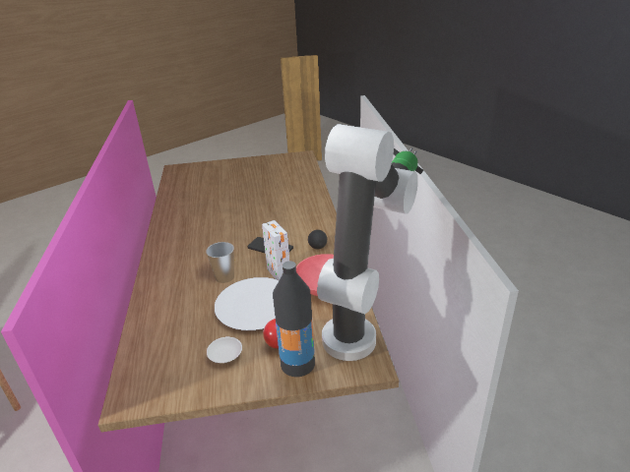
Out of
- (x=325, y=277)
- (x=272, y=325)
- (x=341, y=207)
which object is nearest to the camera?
(x=341, y=207)

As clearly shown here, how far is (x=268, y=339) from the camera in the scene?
128.9 cm

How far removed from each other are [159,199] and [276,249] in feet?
2.650

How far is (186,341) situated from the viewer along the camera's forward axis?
136.0 centimetres

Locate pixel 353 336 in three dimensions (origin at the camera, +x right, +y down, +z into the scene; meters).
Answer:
(0.099, 0.256, 1.268)

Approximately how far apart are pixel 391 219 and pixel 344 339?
0.868m

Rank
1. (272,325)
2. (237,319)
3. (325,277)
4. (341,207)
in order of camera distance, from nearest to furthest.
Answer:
(341,207)
(325,277)
(272,325)
(237,319)

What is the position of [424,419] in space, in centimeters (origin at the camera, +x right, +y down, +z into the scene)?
(41.6, 69.5, 189.6)

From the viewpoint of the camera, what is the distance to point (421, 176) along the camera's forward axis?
5.251 ft

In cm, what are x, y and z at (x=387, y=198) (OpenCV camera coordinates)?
(17.7, -9.3, 122.5)

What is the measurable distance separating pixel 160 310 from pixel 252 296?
0.887 ft

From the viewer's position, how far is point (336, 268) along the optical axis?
46.78 inches

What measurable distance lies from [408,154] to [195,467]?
142.2 cm

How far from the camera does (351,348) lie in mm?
1263

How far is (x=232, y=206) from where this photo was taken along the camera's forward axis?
198.6 centimetres

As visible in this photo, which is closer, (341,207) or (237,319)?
(341,207)

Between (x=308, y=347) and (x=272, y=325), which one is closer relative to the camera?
(x=308, y=347)

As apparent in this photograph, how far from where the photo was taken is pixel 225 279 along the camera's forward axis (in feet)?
5.135

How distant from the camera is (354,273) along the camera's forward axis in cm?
117.2

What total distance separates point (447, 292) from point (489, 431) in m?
0.835

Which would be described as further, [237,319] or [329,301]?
[237,319]

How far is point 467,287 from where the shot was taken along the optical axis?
133.9 centimetres

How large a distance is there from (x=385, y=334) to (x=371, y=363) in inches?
45.90
